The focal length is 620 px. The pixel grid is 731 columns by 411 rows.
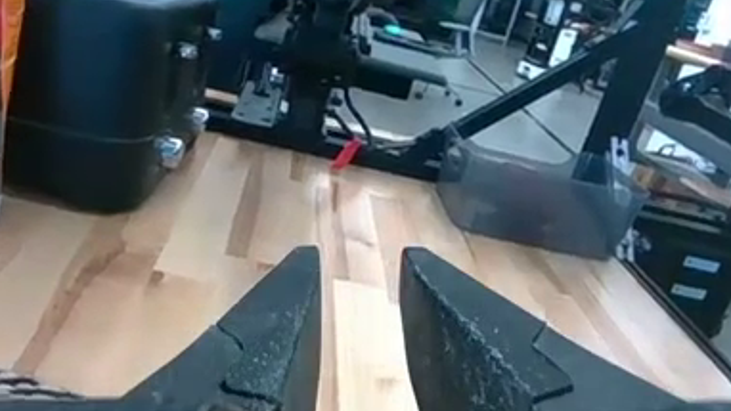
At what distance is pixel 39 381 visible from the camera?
30.0 centimetres

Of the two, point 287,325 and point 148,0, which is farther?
point 148,0

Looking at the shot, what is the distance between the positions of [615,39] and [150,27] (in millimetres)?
542

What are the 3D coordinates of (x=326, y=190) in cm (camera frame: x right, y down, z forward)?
(-4.3, -1.7, 65.9)

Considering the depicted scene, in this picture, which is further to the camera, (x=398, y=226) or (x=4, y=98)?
(x=398, y=226)

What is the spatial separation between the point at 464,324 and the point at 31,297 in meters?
0.368

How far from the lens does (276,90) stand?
871 millimetres

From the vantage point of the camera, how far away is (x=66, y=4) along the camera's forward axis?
417 millimetres

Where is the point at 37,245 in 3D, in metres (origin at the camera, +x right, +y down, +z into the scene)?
(-0.231, 0.029, 0.417)

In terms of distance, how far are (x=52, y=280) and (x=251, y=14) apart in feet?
2.588

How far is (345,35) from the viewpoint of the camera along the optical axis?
704mm

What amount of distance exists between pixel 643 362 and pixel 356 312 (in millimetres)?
233

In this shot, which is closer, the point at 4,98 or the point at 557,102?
the point at 4,98

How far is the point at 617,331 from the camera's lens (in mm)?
549

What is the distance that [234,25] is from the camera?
3.545 ft

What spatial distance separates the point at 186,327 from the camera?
388 mm

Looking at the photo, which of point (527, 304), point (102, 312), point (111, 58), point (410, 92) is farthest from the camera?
point (410, 92)

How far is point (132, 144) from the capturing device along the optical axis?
0.473 metres

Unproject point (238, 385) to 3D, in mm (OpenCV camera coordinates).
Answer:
(-13, 18, 61)

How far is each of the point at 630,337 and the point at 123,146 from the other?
44.4cm

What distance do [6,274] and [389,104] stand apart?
852mm

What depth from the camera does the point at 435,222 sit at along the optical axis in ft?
2.180

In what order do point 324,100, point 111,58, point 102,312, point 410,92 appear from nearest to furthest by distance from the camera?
point 102,312, point 111,58, point 324,100, point 410,92
